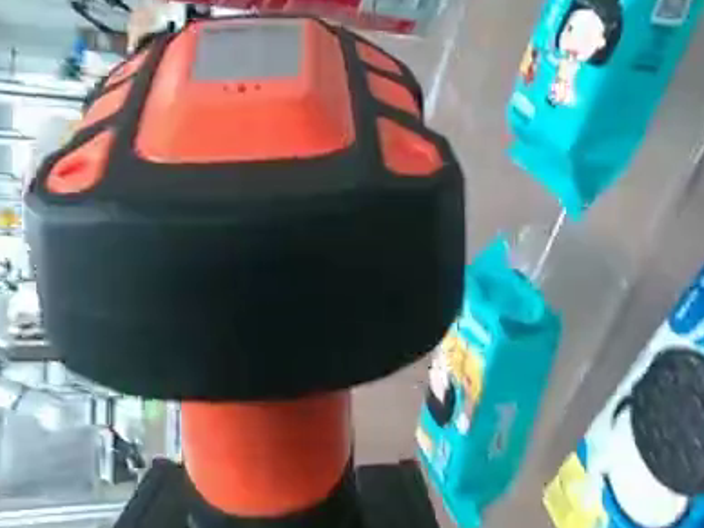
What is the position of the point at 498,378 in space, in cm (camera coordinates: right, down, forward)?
(6.0, 4.7, 29.1)

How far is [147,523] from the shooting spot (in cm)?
11.7

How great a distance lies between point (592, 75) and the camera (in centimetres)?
23.7

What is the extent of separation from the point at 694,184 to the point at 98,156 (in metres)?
0.320

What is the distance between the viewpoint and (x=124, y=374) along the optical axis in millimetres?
79

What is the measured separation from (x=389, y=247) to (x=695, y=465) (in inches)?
8.31

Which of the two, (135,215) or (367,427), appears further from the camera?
(367,427)

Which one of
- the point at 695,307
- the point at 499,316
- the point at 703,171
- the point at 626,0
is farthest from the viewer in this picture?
the point at 703,171

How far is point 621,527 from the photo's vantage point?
0.273 meters

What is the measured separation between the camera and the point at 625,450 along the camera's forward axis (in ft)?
0.899

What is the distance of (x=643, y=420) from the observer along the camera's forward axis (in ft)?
0.873

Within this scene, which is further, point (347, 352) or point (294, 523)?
point (294, 523)

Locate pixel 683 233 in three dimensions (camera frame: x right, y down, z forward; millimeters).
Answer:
(160, -15, 343)

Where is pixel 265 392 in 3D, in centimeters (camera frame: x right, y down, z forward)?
(-1.0, 1.5, 8.0)

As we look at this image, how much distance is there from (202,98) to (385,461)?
2.046 ft

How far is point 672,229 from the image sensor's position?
35.0 centimetres

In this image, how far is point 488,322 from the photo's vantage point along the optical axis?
0.286 m

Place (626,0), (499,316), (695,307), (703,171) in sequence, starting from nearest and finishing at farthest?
(626,0) < (695,307) < (499,316) < (703,171)

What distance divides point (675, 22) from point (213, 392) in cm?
21.6

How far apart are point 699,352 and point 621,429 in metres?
0.050

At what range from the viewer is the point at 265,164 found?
82 mm

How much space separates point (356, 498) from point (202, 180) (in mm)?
66

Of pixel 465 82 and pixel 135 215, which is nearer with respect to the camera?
pixel 135 215
